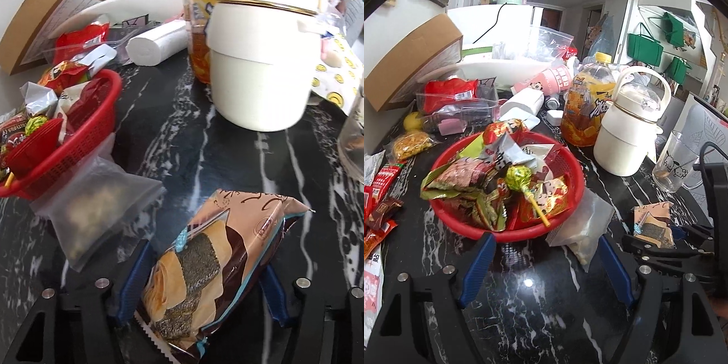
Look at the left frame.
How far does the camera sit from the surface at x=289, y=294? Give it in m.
0.062 meters
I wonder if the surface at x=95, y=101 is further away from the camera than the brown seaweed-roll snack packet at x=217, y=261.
yes
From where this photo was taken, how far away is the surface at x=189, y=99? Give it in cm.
22.2 centimeters
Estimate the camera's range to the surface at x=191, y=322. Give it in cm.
7.0 centimeters
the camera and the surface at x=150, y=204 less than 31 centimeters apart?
yes
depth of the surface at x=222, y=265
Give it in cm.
8.0 centimeters
